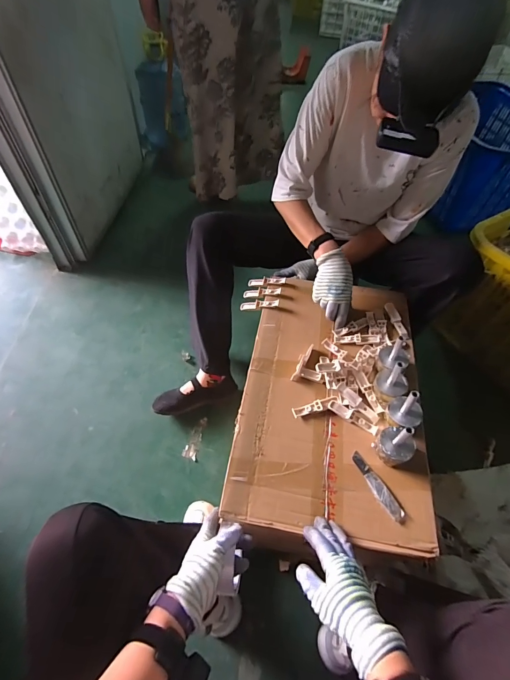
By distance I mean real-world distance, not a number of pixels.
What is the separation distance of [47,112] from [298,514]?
128.4 centimetres

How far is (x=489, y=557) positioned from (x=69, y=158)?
1585 millimetres

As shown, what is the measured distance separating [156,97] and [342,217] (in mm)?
1611

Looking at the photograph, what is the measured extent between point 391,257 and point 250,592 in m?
0.90

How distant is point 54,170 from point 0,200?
270mm

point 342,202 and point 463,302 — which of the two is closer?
point 342,202

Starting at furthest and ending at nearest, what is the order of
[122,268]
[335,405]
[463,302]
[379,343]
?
[122,268] > [463,302] > [379,343] > [335,405]

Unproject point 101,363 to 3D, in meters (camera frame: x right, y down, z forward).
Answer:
(-0.502, 0.076, 1.103)

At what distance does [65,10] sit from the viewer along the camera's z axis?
3.399ft

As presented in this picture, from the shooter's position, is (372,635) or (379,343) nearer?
(372,635)

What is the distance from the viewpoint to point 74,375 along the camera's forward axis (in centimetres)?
105.6

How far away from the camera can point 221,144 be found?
1.40m

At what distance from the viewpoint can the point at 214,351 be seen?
3.198ft

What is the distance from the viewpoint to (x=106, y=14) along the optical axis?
1255 mm

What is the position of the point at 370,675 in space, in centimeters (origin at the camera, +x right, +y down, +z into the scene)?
(12.8, 37.4, 37.6)

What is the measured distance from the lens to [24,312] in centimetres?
120.7

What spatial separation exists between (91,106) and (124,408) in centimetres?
111.1

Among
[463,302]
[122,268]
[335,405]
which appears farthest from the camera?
[122,268]

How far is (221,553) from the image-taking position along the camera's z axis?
0.48m

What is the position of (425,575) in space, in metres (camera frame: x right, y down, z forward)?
(0.345, 0.475, 0.681)

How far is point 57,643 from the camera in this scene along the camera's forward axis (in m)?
0.38

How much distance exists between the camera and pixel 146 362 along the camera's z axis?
112.9 cm

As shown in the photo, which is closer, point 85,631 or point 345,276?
point 85,631
